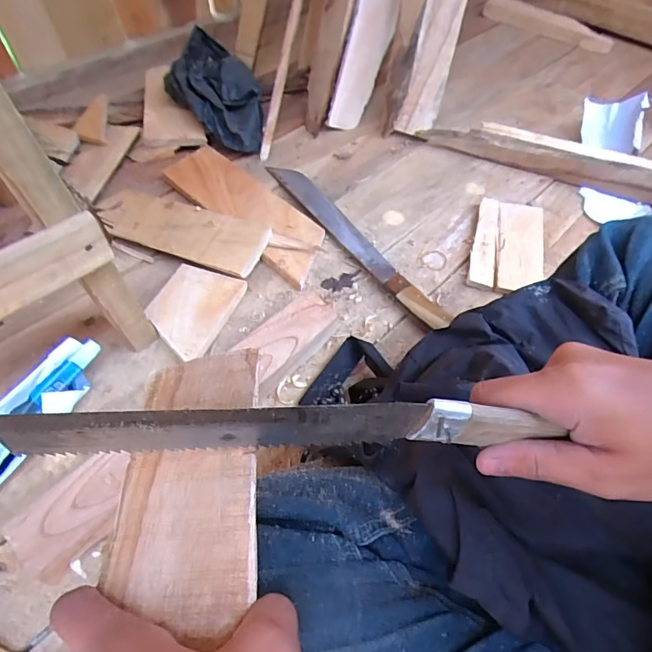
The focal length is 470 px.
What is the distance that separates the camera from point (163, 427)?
0.208m

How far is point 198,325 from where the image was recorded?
1.837 ft

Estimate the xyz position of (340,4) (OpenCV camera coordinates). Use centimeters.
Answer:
(2.4, -52.8, 77.4)

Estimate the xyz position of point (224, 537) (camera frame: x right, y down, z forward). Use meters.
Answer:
(-0.045, 0.093, 0.208)

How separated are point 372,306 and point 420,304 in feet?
0.209

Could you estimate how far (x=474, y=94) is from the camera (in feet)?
3.140

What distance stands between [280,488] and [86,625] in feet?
0.368

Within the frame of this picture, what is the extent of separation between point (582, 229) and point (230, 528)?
2.330 feet

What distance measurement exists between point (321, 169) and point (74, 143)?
39.6 cm

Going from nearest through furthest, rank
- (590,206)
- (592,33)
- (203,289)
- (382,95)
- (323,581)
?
1. (323,581)
2. (203,289)
3. (590,206)
4. (382,95)
5. (592,33)

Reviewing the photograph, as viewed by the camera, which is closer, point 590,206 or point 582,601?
point 582,601

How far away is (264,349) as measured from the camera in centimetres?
52.8

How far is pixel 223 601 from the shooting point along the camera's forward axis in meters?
0.194

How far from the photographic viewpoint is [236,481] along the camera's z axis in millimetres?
220

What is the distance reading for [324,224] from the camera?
0.694 metres

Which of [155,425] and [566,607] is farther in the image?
[566,607]

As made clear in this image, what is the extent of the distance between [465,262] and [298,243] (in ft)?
0.776

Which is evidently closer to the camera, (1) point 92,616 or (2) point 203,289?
(1) point 92,616

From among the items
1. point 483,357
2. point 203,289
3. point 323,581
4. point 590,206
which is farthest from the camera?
point 590,206

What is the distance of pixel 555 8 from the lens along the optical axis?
1190 mm

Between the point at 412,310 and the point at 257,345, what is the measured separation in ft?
0.652

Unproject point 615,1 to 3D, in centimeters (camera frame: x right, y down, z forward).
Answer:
(70.9, -79.3, 115.4)

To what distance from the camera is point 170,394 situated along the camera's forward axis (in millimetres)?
258
